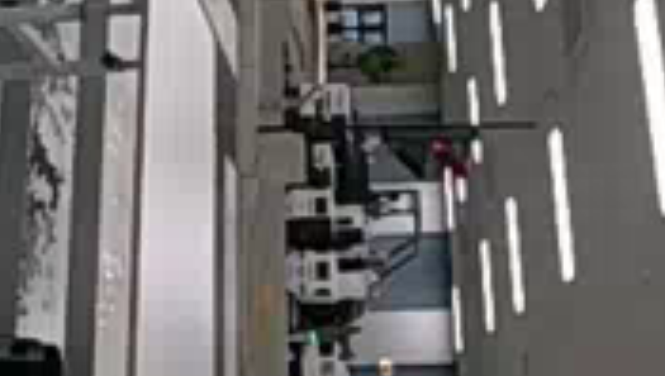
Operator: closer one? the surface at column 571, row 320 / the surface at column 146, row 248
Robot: surface at column 146, row 248
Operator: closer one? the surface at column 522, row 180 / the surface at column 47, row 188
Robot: surface at column 47, row 188
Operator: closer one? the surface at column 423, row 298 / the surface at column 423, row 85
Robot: surface at column 423, row 85
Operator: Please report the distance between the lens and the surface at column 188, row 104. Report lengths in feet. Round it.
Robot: 6
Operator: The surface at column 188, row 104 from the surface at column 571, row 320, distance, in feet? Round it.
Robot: 17
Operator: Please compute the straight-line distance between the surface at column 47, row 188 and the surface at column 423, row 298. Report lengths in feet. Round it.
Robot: 26
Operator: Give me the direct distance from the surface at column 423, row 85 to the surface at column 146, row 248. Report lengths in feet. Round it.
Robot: 25
